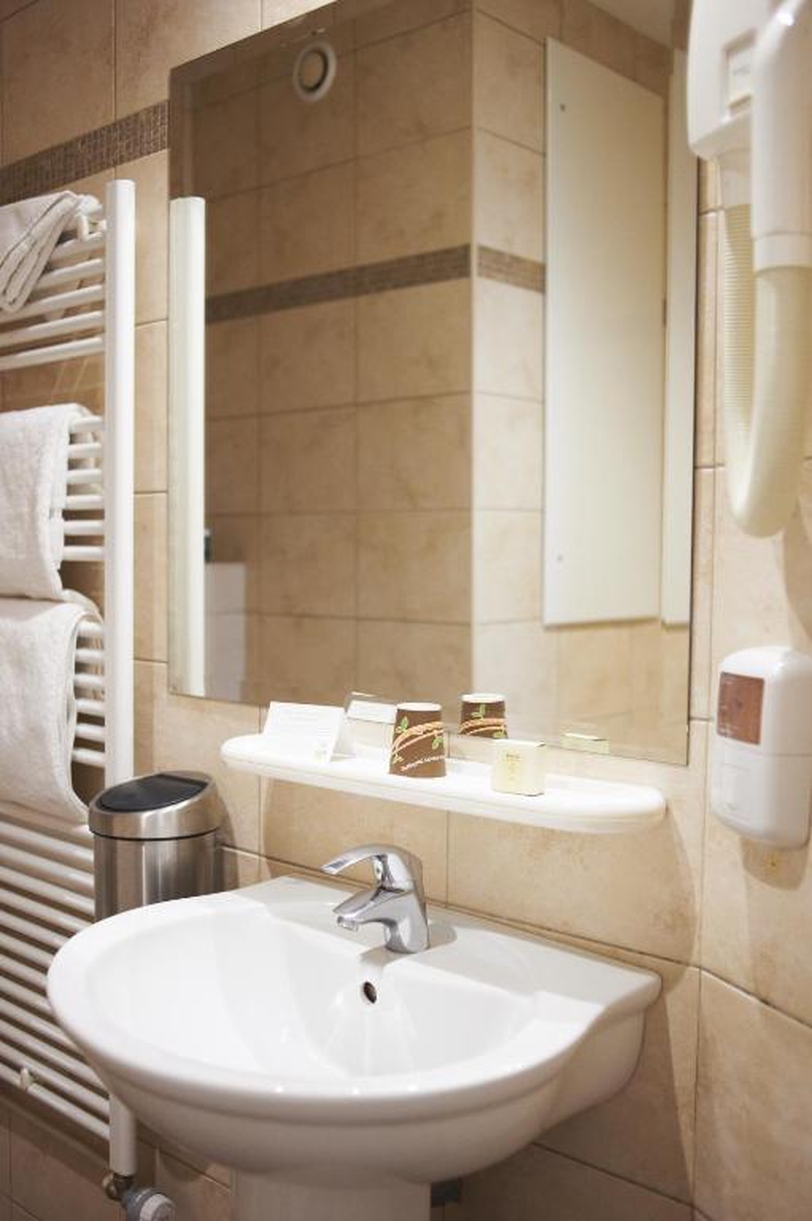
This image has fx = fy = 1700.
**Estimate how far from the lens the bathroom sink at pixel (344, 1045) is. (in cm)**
178.6 cm

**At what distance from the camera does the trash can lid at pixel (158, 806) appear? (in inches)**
79.5 in

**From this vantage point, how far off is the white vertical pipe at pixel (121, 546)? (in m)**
2.145 m

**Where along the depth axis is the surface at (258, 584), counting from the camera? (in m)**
2.094 m

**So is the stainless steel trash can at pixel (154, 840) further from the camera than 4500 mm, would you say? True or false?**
False

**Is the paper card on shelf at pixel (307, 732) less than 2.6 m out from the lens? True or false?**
True

